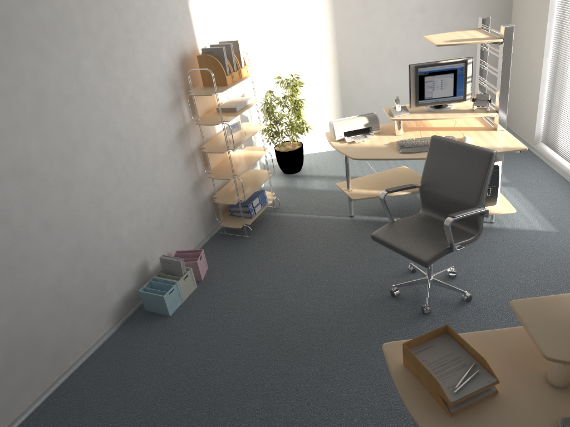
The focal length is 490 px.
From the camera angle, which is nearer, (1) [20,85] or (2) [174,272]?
(1) [20,85]

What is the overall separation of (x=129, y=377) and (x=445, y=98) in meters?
3.32

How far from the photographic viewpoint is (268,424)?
2.80m

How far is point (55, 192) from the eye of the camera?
3.14 m

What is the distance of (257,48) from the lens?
5568 mm

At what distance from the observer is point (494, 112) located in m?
4.07

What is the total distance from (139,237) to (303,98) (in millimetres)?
2860

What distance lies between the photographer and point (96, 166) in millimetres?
3417

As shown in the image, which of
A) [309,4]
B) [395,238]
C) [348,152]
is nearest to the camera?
[395,238]

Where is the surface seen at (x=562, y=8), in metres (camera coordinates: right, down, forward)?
(2.58, -1.91, 4.60)

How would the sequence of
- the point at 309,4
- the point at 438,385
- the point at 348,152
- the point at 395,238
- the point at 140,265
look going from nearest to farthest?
the point at 438,385, the point at 395,238, the point at 140,265, the point at 348,152, the point at 309,4

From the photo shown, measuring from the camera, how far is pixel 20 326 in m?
3.02

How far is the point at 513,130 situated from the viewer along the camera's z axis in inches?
229

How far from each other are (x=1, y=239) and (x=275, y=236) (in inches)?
90.9

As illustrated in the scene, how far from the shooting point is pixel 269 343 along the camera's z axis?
11.0 feet

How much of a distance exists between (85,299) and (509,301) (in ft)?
9.62

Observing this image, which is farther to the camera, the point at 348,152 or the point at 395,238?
the point at 348,152

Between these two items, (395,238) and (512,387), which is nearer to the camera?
(512,387)

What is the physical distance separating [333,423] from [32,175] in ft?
7.52

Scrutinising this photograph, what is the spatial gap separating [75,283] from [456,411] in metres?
2.57

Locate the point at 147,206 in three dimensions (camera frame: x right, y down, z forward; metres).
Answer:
(-1.09, -0.06, 3.92)

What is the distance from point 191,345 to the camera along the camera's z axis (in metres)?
3.45

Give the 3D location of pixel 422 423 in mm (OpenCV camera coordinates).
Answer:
(514, 785, 1843)
